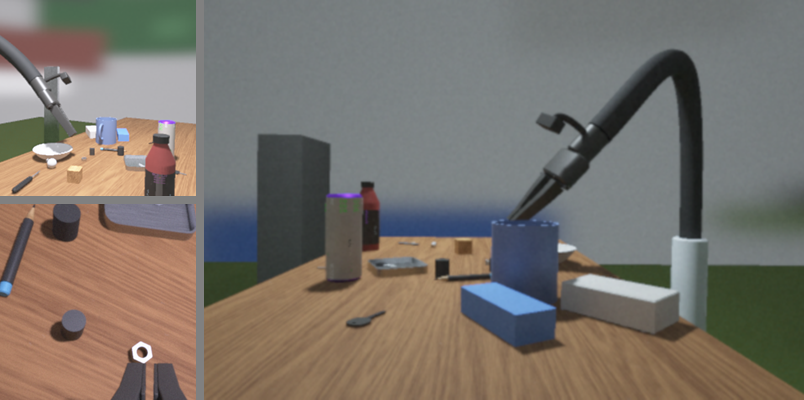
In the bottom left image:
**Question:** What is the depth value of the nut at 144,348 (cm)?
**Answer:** Looks like 26.7 cm.

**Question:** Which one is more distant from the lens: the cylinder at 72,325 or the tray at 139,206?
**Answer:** My answer is the tray.

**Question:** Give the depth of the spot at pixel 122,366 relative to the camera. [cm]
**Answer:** It's about 26.3 cm away.

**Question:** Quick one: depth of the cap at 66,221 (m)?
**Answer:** Depth: 0.282 m.

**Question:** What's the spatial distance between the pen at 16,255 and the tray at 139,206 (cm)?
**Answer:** Just about 14.2 cm.

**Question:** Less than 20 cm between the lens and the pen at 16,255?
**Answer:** no

